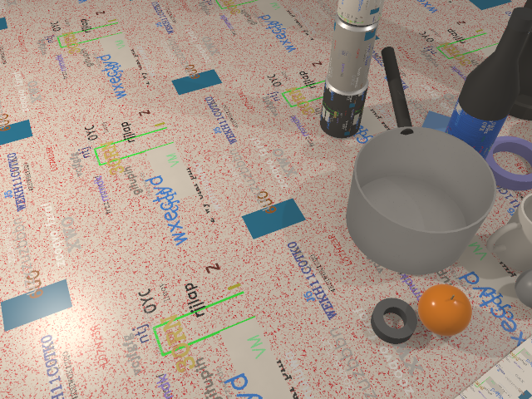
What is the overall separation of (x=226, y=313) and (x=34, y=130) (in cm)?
52.4

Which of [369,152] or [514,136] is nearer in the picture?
[369,152]

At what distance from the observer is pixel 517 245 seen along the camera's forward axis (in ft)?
2.38

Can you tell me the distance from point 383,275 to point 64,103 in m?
0.68

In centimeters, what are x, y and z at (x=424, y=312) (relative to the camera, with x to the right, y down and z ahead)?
(21.0, 15.0, 66.9)

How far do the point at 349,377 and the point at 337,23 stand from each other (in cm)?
50.6

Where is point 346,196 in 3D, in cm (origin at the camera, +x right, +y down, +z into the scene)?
(13.4, -0.5, 84.3)

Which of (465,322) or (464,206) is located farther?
(464,206)

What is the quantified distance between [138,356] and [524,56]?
2.726 ft

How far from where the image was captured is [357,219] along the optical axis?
74.3 cm

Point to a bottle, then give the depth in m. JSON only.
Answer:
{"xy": [491, 88], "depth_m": 0.706}

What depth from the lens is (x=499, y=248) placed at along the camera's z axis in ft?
2.45

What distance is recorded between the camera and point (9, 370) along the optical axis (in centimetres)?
66.2

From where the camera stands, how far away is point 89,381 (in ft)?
2.15

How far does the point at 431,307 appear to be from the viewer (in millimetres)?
662

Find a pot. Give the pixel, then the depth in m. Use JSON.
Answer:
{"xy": [416, 192], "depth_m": 0.844}

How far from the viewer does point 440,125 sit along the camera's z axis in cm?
94.6

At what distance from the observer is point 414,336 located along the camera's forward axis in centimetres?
69.4

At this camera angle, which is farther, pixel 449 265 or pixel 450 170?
pixel 450 170
